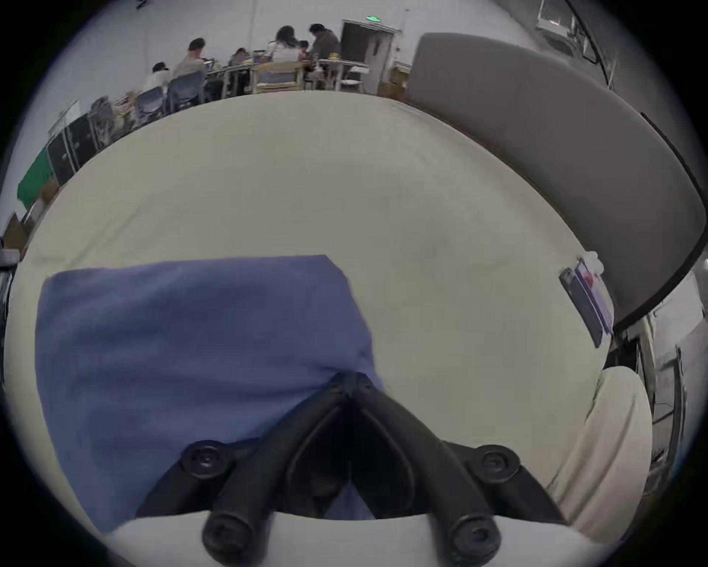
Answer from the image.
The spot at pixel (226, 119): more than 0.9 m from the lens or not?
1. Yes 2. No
2.

